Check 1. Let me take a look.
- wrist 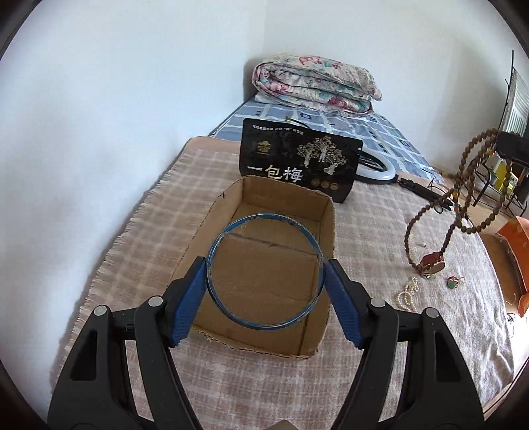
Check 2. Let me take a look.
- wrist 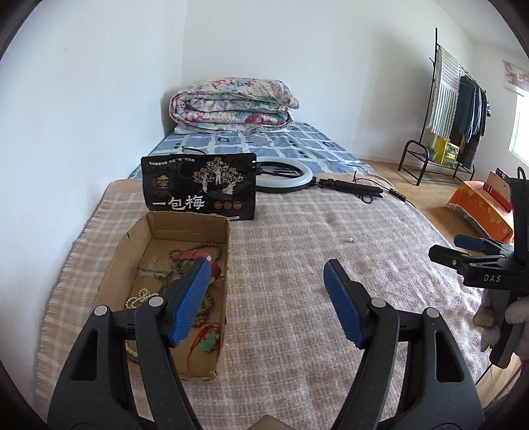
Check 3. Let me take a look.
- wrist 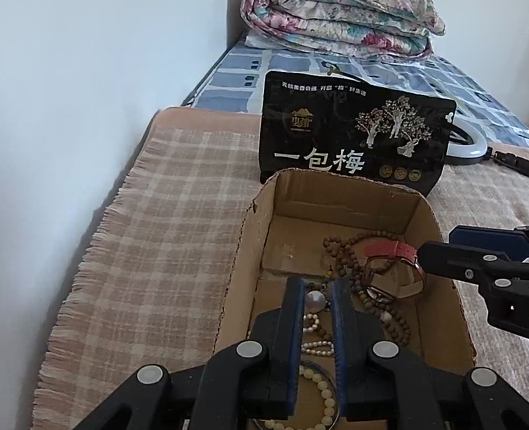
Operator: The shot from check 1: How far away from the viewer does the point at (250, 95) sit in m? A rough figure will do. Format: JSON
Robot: {"value_m": 1.16}
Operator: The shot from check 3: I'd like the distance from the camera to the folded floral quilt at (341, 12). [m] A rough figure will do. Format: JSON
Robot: {"value_m": 0.93}
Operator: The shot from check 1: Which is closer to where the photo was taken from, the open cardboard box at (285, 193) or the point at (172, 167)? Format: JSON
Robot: {"value": "open cardboard box at (285, 193)"}
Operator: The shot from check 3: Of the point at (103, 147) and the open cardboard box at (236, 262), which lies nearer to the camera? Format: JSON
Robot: {"value": "open cardboard box at (236, 262)"}
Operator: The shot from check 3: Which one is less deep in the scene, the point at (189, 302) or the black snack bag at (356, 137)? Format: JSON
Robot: {"value": "point at (189, 302)"}
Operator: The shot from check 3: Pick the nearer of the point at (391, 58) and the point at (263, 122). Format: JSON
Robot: {"value": "point at (263, 122)"}
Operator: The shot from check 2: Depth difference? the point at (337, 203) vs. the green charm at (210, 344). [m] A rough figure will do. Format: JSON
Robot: {"value_m": 0.32}
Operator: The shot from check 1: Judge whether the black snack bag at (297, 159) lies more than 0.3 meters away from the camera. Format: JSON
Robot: {"value": true}
